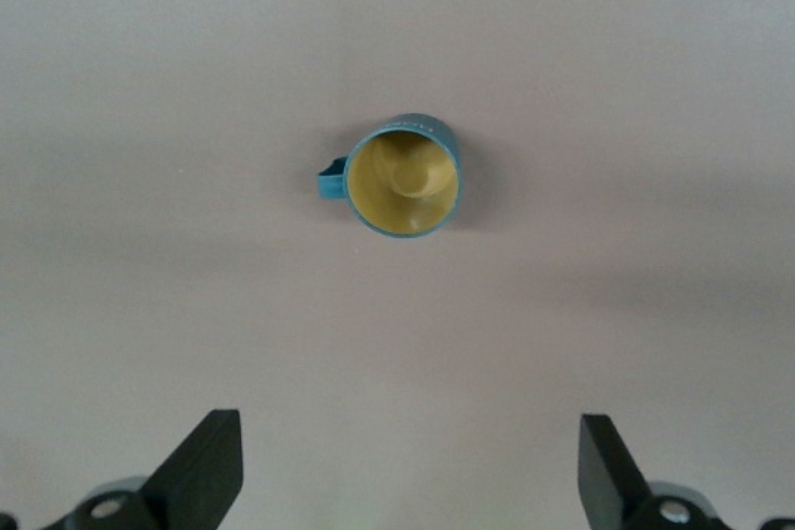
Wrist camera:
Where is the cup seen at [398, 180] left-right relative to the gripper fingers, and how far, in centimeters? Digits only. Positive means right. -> -3.4
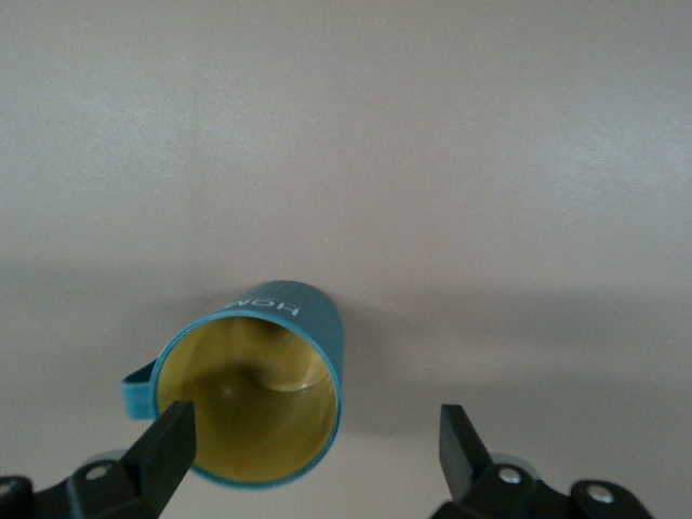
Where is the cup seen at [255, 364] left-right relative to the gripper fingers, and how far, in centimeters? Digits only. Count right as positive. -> -4.9
